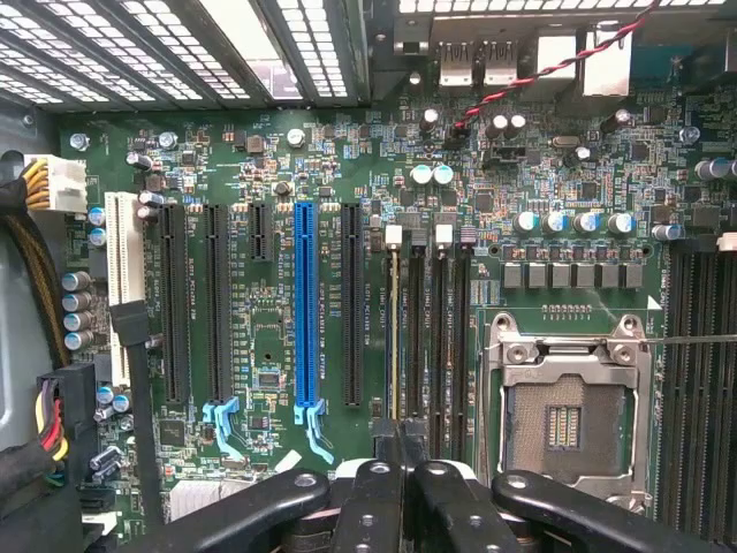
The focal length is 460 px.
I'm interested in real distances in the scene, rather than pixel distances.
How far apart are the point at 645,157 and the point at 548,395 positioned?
0.373ft

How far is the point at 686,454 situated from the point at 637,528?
157mm

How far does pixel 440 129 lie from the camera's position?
7.91 inches

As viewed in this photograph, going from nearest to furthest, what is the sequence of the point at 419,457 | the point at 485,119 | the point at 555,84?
1. the point at 419,457
2. the point at 555,84
3. the point at 485,119

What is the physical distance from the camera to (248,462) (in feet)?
0.712

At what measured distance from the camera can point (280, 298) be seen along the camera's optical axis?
210mm

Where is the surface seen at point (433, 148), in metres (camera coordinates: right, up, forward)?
(0.030, 0.060, 0.202)

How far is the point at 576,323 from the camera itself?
204mm

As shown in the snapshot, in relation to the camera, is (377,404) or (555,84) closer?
(555,84)

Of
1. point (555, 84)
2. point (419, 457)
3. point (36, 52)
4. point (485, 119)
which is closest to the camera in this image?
point (419, 457)

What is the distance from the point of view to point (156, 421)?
0.218 meters

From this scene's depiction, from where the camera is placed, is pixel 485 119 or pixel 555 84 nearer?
pixel 555 84

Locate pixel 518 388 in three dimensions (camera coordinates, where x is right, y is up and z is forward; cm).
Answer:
(6.8, -4.8, 20.4)

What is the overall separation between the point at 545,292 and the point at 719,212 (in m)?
0.082

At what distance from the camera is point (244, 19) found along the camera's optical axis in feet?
0.411

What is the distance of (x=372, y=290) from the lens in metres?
0.207

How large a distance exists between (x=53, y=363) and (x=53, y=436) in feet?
0.177

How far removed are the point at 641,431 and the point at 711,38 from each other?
0.166 meters

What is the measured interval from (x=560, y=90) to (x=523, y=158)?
0.030m

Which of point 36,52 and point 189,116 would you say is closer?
point 36,52

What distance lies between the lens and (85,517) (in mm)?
218

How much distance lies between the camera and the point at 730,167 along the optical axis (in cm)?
19.0

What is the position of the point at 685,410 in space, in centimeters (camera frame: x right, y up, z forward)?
(14.5, -5.8, 20.4)
